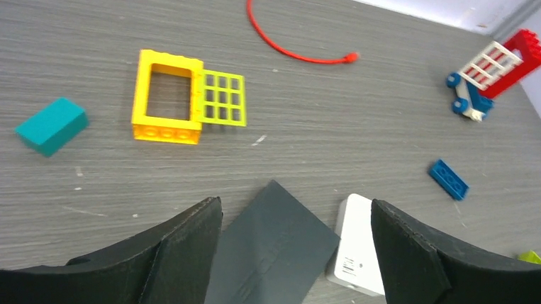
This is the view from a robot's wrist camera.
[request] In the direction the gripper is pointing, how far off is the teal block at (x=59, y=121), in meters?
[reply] Roughly 0.127 meters ahead of the tips.
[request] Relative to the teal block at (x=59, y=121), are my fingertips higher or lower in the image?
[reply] In the image, the fingertips appear lower than the teal block at (x=59, y=121).
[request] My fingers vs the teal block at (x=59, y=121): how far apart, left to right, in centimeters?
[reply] From here, 21.6 centimeters left.
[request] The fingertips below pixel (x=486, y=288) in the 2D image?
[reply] No.
